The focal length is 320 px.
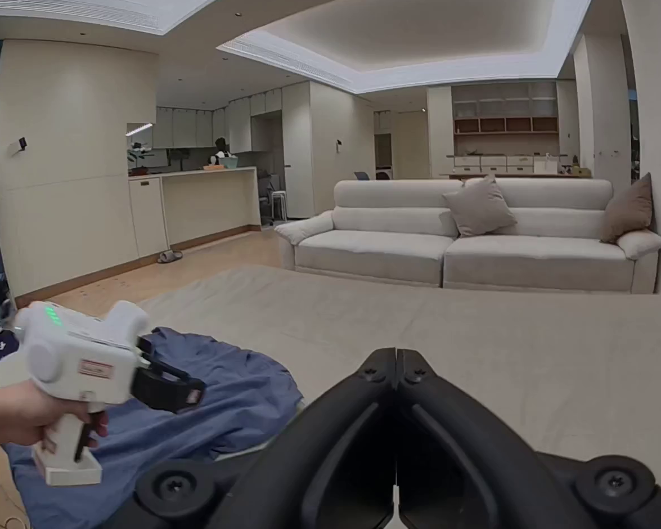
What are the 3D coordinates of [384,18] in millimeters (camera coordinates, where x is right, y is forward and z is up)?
(518, 2945, 2846)

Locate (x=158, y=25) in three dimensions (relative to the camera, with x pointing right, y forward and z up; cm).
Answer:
(-187.5, 233.9, 225.0)

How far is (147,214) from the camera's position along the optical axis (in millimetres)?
3230

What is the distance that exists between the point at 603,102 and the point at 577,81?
0.766m

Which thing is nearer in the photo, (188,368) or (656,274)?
(188,368)

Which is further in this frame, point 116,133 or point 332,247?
point 116,133

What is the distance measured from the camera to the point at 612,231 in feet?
4.589

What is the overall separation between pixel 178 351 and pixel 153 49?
355.3 cm

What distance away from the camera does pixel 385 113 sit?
6.288 meters

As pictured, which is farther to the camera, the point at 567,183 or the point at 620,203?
the point at 567,183

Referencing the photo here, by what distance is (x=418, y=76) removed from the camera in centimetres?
485.6

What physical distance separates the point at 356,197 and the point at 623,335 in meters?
2.420

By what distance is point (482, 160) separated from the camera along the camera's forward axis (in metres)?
4.939

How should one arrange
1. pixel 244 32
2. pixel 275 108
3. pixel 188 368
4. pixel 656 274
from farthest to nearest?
pixel 275 108
pixel 244 32
pixel 656 274
pixel 188 368

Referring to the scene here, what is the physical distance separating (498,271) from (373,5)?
9.885ft

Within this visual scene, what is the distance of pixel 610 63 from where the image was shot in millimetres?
1985

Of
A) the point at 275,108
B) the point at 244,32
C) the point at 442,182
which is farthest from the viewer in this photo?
the point at 275,108

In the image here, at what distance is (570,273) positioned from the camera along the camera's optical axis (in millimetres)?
1433

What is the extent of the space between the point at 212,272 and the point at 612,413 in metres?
3.121

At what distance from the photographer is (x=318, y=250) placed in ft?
7.788

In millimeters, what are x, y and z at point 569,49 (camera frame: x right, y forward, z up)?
(2950, 2605, 2689)

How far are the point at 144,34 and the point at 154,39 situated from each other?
0.546 feet

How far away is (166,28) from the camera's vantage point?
2355 millimetres
